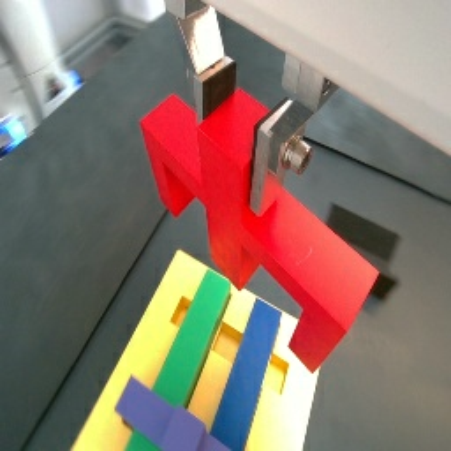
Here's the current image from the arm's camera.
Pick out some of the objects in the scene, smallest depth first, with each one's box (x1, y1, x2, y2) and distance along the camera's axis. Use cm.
- purple block: [160, 407, 206, 451], 24.7 cm
- purple block: [116, 377, 173, 444], 28.2 cm
- blue block: [211, 299, 280, 451], 29.1 cm
- green block: [127, 270, 231, 451], 31.2 cm
- yellow board: [72, 252, 317, 451], 32.9 cm

